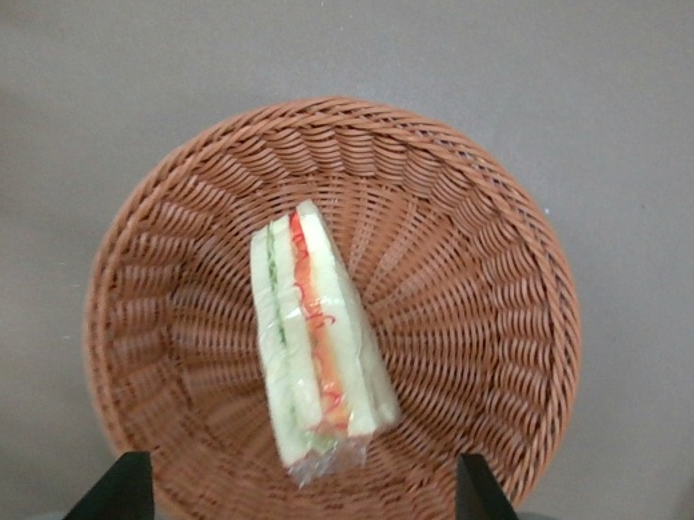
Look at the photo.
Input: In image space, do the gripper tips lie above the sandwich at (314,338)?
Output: No.
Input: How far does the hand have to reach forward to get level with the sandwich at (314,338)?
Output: 97 mm along the approach axis.
